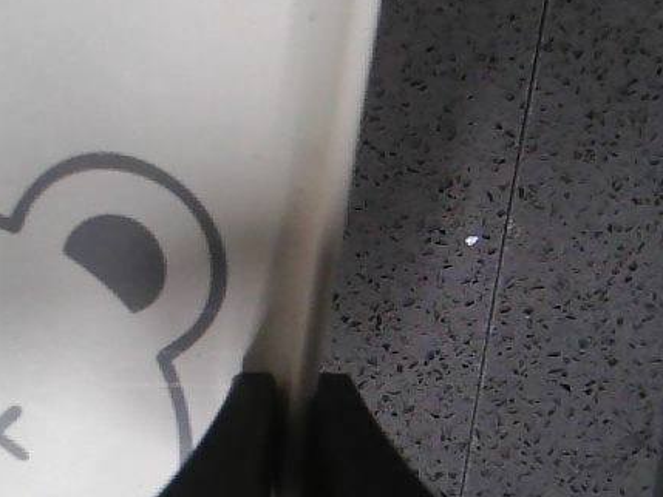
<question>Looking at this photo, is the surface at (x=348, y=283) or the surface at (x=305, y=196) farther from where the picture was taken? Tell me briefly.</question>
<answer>Farther: the surface at (x=348, y=283)</answer>
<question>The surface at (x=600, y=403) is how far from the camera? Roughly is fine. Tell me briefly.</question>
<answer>Somewhere near 0.23 m.</answer>
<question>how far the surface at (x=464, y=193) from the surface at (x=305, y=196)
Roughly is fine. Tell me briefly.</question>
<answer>0.12 m</answer>
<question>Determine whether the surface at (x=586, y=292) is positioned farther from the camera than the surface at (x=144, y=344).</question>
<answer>Yes.</answer>
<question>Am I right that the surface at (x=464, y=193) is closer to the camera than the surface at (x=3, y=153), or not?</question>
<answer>No.</answer>
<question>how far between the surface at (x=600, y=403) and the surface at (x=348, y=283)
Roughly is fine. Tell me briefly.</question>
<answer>Estimated: 0.08 m.</answer>
